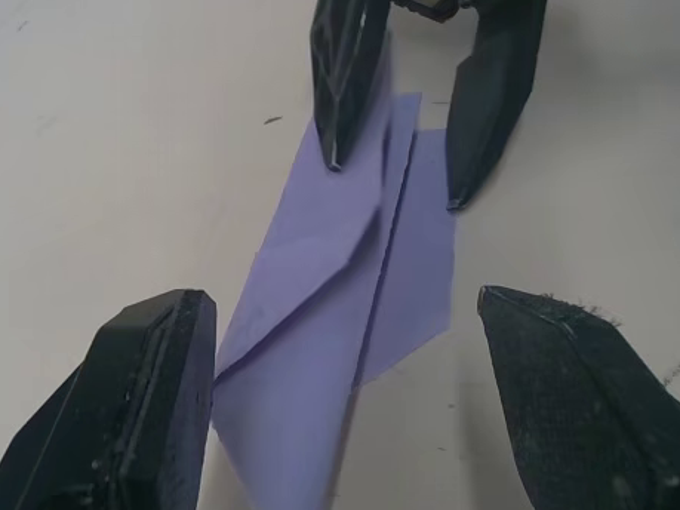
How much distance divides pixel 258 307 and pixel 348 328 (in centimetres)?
2.7

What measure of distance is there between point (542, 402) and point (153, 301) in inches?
2.22

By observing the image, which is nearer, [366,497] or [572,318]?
[572,318]

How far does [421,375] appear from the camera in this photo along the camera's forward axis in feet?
0.499

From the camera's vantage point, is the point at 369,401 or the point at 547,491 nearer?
the point at 547,491

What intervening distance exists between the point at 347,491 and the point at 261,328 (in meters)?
0.049

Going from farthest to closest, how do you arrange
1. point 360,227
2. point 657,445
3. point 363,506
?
1. point 360,227
2. point 363,506
3. point 657,445

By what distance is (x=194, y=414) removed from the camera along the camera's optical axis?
0.258 feet

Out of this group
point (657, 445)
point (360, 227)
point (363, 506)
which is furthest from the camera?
point (360, 227)

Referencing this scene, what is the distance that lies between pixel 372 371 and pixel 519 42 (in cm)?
10.3

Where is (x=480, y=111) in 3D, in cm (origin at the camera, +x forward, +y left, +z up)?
(17.6, -4.1, 4.2)

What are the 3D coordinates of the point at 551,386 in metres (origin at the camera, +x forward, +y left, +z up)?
(0.078, -0.027, -0.017)

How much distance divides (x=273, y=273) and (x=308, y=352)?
0.030m

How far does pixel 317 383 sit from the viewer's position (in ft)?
0.496

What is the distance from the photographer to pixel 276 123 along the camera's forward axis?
0.744 feet

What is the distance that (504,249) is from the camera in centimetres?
17.1

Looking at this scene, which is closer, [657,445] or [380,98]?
[657,445]

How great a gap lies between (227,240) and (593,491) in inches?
5.73

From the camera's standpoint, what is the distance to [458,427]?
14.2 cm

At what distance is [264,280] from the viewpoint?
0.174m

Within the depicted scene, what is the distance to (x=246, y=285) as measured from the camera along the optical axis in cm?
17.6

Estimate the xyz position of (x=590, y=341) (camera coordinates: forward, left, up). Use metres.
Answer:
(0.075, -0.031, -0.011)

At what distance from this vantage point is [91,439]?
0.190 ft
